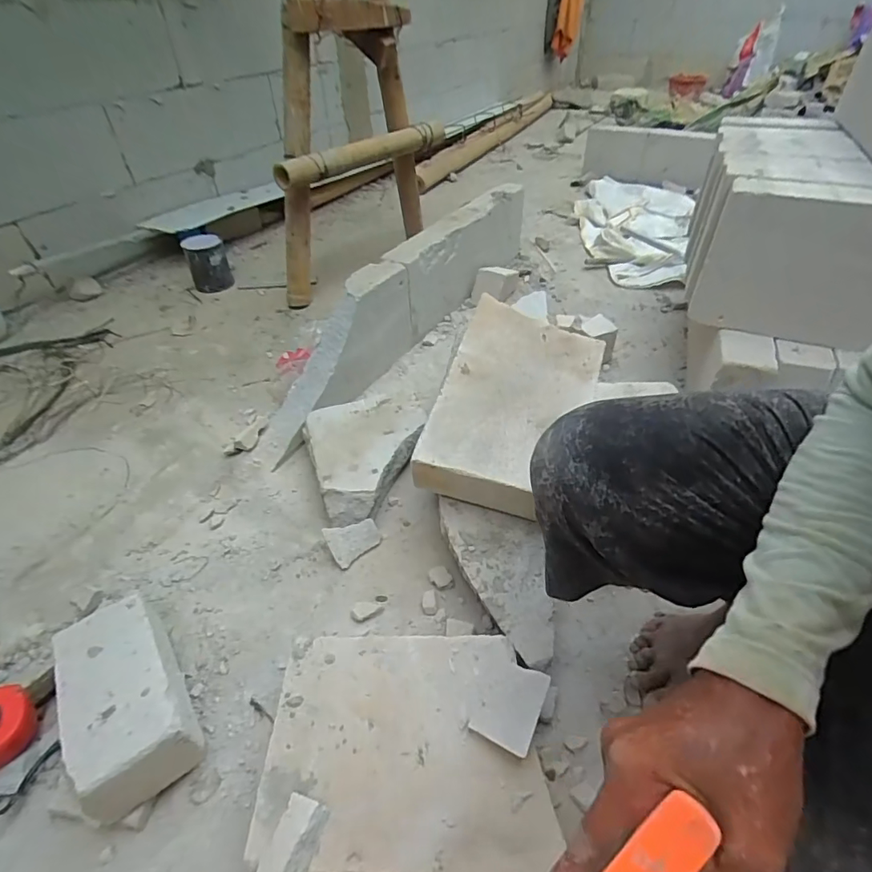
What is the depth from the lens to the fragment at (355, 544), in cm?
71.4
